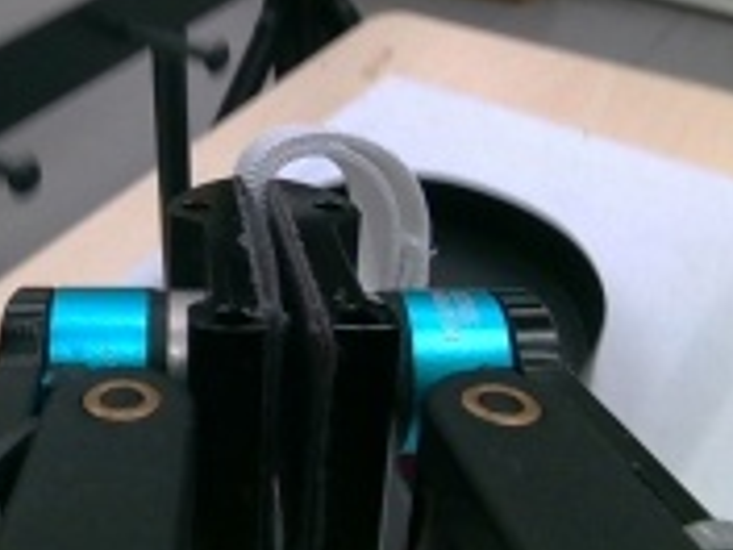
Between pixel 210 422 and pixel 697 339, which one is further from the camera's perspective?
pixel 697 339

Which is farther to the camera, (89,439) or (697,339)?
(697,339)

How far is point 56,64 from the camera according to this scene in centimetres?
23.1

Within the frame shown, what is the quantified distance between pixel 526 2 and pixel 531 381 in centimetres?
214.9

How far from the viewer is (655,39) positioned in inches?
77.48

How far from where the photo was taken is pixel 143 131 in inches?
67.33

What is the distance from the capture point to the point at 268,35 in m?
1.411

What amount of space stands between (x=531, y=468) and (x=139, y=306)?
39 mm

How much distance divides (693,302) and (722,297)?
13 mm

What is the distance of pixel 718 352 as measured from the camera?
0.414 meters

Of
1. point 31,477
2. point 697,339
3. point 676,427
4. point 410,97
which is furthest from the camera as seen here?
point 410,97

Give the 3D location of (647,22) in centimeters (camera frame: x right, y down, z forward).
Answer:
(56.9, -52.9, 201.9)

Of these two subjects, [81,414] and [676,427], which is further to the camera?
[676,427]

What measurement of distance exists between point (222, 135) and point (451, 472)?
0.515m

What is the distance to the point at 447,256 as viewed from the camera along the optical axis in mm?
452

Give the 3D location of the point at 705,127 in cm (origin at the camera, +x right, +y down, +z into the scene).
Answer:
(19.1, -8.7, 57.4)

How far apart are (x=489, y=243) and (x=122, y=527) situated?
400mm

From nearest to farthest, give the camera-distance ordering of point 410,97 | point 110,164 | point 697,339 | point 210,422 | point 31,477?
point 31,477 < point 210,422 < point 697,339 < point 410,97 < point 110,164

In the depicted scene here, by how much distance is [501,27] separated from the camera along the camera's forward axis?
2020 mm

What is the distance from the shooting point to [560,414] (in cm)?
7.7

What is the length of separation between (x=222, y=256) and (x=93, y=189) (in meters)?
1.548

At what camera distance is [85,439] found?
66 mm

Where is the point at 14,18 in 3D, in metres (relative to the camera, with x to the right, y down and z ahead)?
(-0.862, -0.633, 2.081)
